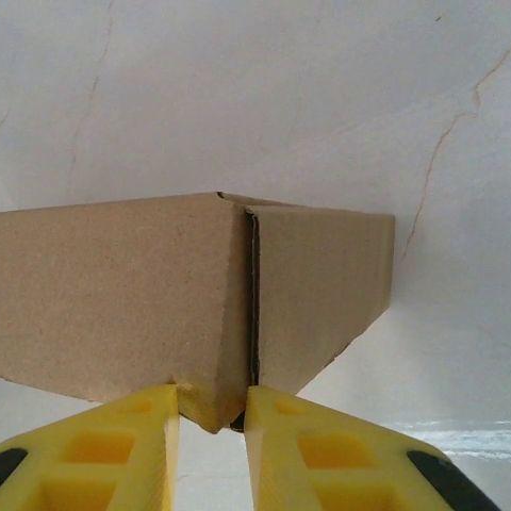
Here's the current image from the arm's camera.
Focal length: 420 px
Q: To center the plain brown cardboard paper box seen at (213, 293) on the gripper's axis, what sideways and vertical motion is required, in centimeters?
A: Go 0.1 centimeters left and 2.3 centimeters up.
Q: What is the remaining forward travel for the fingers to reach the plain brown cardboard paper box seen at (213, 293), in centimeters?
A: Estimated 1.1 centimeters.
